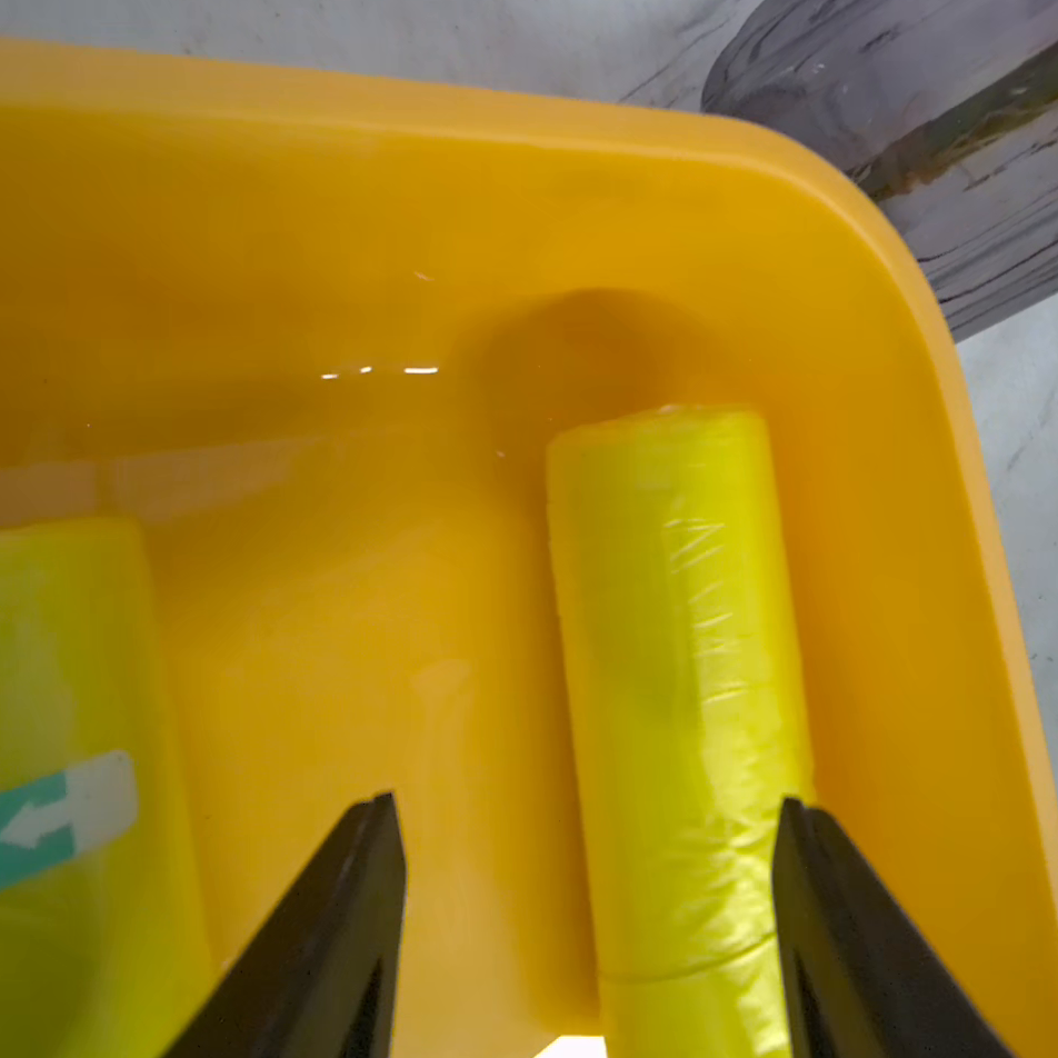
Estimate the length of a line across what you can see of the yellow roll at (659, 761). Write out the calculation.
Actual size ≈ 4.5 cm
Edge pixels: (576, 771), (808, 746)
Size in the image = √((808 − 576)² + (771 − 746)²) = 233 px
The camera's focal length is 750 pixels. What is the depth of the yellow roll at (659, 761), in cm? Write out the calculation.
Depth = focal length × actual size / size in the image = 750 × 4.5 / 233 = 14.5 cm
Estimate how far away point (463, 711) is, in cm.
15.9
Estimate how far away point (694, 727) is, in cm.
13.5
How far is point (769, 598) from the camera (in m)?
0.14
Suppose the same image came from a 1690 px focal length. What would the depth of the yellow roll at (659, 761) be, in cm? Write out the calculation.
Depth = focal length × actual size / size in the image = 1690 × 4.5 / 233 = 32.6 cm
